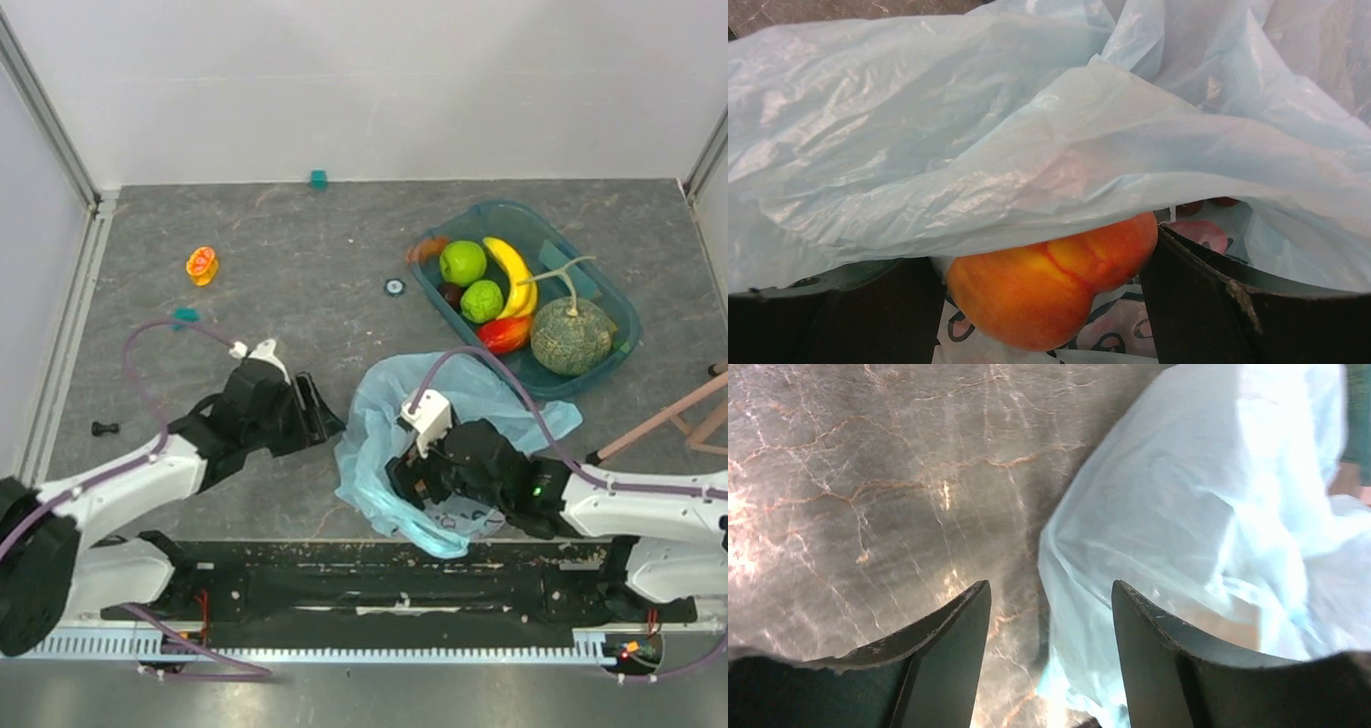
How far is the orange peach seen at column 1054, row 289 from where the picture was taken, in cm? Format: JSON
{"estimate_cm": 9.0}
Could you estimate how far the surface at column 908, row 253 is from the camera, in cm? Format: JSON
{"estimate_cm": 8.4}
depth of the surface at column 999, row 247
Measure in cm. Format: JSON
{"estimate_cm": 8.2}
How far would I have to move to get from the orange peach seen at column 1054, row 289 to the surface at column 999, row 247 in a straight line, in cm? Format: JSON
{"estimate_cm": 2.1}
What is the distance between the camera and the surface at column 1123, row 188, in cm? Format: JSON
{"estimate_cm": 7.8}
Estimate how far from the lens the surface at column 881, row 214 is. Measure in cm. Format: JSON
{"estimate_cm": 8.0}
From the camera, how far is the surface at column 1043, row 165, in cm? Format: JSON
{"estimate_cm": 7.7}
